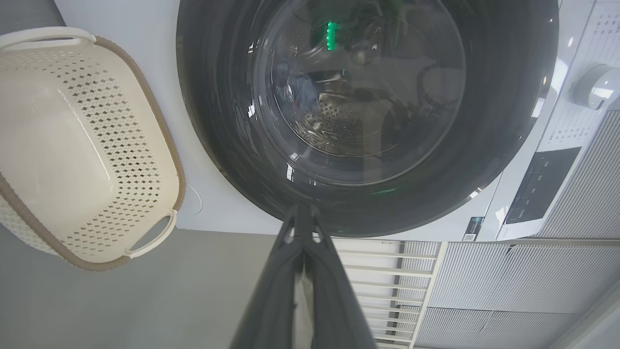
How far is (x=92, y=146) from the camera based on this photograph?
0.417 m

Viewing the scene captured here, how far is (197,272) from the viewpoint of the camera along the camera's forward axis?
25.48 inches

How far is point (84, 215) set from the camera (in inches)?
15.69

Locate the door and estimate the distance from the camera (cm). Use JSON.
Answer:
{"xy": [217, 121], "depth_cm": 34.7}

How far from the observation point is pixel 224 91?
329 mm

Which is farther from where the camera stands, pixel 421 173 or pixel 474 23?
pixel 421 173

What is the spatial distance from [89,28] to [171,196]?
0.297 meters

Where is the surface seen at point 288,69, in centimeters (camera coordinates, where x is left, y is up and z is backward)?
(3.2, 14.8, -35.3)

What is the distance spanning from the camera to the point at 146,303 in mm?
486

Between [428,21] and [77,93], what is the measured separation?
0.531 m

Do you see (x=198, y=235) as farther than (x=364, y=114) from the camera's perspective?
Yes

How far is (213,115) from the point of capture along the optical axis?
34.3 cm

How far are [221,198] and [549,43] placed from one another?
54.1 centimetres

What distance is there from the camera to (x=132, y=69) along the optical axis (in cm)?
34.7

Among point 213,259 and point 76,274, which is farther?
point 213,259

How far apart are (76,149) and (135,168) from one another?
0.094m

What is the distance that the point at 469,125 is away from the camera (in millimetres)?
313

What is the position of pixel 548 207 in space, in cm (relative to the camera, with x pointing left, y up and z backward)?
(-39.1, -6.4, -37.4)
